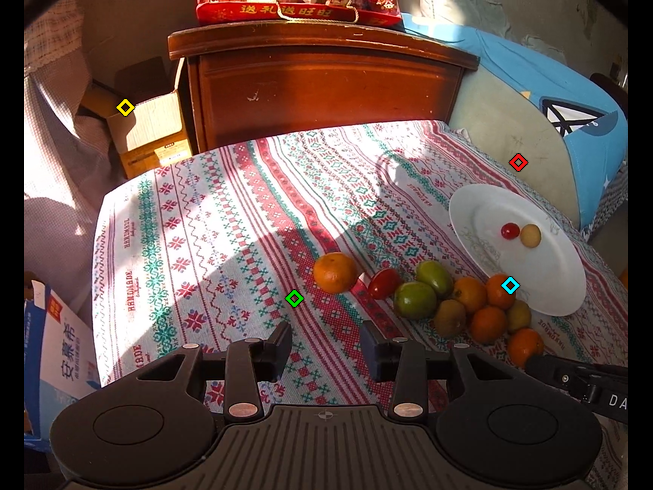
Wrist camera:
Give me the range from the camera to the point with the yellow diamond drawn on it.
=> 0.456 m
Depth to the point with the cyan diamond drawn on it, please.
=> 0.192 m
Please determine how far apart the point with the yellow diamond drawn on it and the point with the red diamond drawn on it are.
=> 0.822 m
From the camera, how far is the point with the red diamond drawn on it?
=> 0.377 m
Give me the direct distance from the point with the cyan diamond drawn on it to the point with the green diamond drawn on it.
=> 0.173 m
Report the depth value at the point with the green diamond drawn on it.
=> 0.206 m
